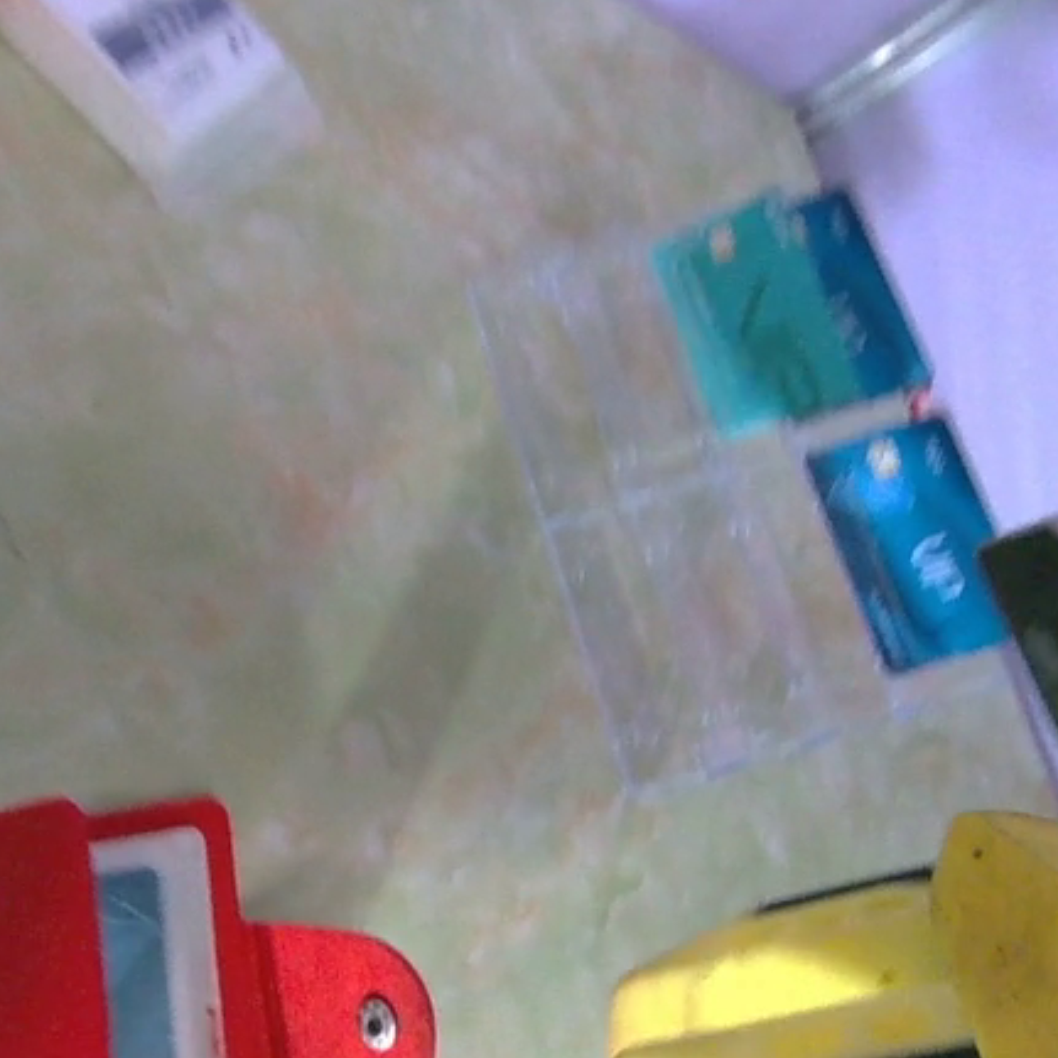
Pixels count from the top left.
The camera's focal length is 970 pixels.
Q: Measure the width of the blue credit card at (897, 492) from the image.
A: 52 millimetres.
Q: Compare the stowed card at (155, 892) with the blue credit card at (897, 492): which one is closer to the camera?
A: The stowed card.
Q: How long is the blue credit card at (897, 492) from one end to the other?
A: 83 millimetres.
